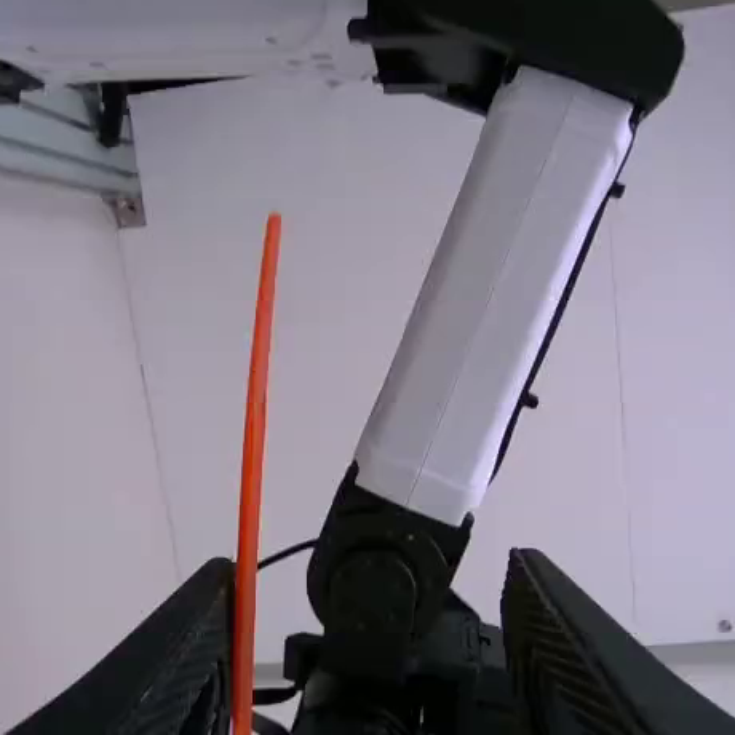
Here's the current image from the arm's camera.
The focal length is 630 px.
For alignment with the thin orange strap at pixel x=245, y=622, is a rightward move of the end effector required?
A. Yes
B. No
B.
